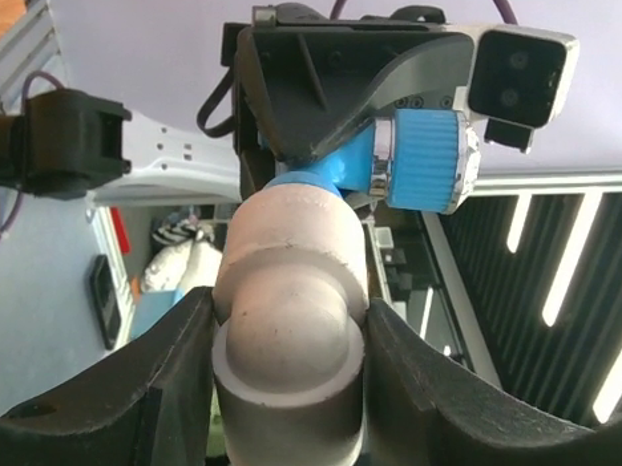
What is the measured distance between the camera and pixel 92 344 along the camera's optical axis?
0.84 meters

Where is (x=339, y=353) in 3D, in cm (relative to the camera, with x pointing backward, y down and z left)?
(-11.7, 2.5, -0.6)

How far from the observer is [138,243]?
407.2 cm

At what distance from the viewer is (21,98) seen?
62.6 centimetres

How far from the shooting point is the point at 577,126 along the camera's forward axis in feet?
2.82

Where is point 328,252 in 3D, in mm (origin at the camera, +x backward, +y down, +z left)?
(-129, 4, -4)

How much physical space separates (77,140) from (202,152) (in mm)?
124

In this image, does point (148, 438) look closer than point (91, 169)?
Yes

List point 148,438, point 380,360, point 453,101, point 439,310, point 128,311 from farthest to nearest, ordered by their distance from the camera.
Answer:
point 439,310 > point 128,311 > point 453,101 > point 380,360 > point 148,438

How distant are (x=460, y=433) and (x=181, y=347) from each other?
0.06m

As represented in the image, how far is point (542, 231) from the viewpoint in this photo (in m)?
4.00

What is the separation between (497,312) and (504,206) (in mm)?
869

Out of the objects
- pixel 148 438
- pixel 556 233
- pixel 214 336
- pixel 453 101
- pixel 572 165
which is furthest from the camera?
pixel 556 233

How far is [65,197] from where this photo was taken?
1.572 feet

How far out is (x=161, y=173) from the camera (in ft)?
1.67

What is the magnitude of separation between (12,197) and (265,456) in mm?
575

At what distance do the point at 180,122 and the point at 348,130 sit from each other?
2.223 feet

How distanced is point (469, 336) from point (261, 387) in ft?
15.98

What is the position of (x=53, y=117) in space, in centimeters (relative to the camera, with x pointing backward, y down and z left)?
(-44.7, -9.2, 20.5)

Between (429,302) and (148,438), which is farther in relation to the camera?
(429,302)

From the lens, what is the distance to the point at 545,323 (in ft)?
13.10

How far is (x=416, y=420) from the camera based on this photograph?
7.4 centimetres

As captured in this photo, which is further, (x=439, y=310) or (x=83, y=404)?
(x=439, y=310)
